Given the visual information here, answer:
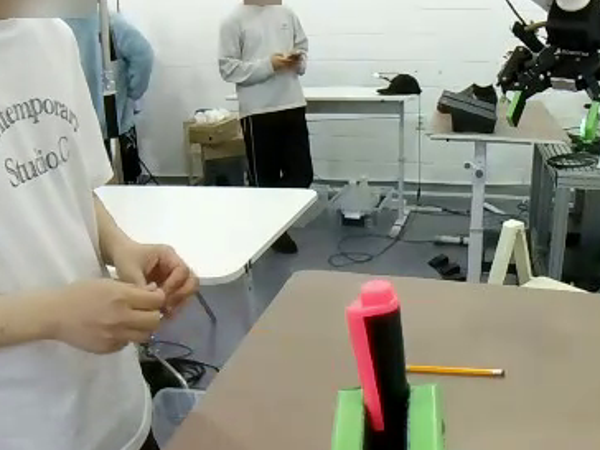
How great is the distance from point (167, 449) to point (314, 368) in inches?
9.42

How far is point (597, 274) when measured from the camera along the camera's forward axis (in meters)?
2.536

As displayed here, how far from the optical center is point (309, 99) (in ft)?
11.452

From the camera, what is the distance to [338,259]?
345.4 cm

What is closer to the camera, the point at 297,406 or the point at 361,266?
the point at 297,406

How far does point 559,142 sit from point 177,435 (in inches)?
83.45

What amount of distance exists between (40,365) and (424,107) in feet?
13.041

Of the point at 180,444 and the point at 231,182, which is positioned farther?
the point at 231,182

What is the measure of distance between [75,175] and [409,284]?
0.604m

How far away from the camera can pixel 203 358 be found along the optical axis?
96.01 inches

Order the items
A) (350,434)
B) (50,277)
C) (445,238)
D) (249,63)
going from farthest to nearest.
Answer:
(445,238) → (249,63) → (50,277) → (350,434)

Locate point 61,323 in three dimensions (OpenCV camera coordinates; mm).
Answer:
(-231, 91, 543)

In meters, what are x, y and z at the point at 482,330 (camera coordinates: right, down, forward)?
(0.276, 0.160, 0.871)

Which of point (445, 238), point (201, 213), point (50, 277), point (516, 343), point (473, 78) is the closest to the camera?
point (50, 277)

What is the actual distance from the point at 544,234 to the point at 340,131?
196.5cm

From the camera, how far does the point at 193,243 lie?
4.174 ft

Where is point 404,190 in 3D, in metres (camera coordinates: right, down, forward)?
(0.785, -0.265, 4.468)

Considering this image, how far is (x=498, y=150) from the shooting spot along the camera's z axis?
419.4cm

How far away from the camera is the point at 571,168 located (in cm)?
237.3

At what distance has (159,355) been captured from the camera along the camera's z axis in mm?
2474

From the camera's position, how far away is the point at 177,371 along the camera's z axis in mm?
2134

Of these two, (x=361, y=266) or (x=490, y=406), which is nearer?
(x=490, y=406)

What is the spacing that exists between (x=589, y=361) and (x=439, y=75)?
3699 millimetres
